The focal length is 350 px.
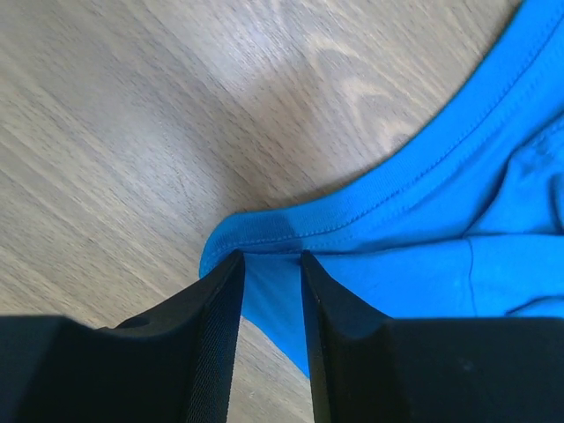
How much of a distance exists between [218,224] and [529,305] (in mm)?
156

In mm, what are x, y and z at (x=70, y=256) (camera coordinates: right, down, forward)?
(-94, 18, 151)

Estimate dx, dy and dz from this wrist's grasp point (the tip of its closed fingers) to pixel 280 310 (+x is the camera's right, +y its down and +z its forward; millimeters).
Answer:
(4, 27, 10)

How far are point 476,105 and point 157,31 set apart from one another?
4.97 inches

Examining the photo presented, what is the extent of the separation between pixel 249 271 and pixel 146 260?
0.05m

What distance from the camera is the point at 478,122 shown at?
139mm

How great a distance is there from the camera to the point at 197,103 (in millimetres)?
134

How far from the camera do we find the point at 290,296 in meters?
0.16

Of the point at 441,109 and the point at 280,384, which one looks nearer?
the point at 441,109

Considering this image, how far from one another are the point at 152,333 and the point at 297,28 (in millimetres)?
115

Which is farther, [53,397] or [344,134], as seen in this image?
[344,134]

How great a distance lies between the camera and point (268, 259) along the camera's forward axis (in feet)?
0.49

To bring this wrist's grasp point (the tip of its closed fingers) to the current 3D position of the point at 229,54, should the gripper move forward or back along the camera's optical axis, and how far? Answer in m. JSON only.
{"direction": "back", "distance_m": 0.021}

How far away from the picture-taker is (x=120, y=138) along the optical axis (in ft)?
0.45

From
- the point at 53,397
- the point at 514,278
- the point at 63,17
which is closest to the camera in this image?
the point at 53,397

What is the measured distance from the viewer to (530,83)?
0.13 metres

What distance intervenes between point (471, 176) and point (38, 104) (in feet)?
0.58

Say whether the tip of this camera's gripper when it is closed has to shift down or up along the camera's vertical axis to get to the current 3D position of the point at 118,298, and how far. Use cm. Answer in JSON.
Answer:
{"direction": "down", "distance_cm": 2.2}

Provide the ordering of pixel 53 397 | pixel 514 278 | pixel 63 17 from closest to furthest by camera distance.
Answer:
pixel 53 397 < pixel 63 17 < pixel 514 278

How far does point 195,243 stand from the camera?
0.15 metres

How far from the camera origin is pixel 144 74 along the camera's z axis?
129 millimetres

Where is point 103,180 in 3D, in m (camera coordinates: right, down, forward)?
(-0.075, -0.015, 0.141)

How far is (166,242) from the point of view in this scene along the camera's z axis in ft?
0.50

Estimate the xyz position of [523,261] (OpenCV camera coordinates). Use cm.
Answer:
(11.1, 2.1, 15.8)

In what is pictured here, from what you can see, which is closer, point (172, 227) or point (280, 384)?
point (172, 227)

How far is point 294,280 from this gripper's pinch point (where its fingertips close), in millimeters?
17

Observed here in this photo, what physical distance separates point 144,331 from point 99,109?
104 mm
